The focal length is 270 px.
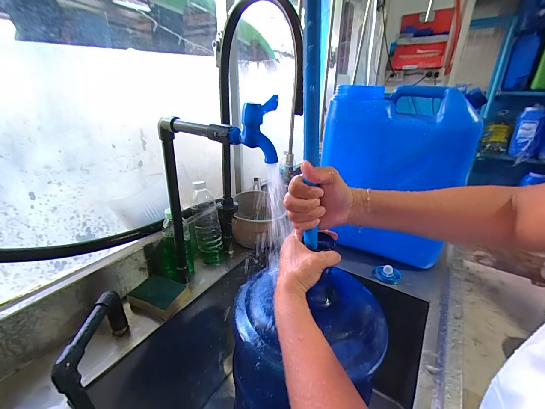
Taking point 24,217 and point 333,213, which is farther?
point 24,217

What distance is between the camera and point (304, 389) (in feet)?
0.88

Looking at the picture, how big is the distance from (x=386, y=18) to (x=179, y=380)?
213.9 centimetres

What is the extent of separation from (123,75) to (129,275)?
0.45 metres

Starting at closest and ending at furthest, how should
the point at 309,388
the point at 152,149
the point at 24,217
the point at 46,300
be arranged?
the point at 309,388 → the point at 46,300 → the point at 24,217 → the point at 152,149

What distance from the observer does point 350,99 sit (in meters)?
0.61

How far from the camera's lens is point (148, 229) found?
57.4 cm

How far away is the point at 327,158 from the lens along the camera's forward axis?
2.217 feet

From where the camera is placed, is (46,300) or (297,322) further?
(46,300)

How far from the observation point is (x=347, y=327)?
40.3 cm

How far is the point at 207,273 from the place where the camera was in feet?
2.15

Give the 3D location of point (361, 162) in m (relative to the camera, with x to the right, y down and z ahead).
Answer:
(0.206, -0.097, 0.623)

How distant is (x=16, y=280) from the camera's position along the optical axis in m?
0.53

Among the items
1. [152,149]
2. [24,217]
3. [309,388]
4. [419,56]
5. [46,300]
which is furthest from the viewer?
[419,56]

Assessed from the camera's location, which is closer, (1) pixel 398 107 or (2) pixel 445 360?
(2) pixel 445 360

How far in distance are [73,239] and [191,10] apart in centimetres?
144.9

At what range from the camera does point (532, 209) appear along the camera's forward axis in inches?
12.48

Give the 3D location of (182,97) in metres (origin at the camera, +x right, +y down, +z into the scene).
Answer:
(-0.265, -0.313, 0.792)

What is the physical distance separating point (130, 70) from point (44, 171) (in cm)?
28.4

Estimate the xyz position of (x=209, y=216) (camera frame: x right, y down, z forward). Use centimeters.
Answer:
(-16.3, 3.0, 69.7)

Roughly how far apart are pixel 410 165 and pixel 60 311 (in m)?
0.73

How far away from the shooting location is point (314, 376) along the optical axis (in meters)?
0.27

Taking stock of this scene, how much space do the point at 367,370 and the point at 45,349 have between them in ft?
1.74
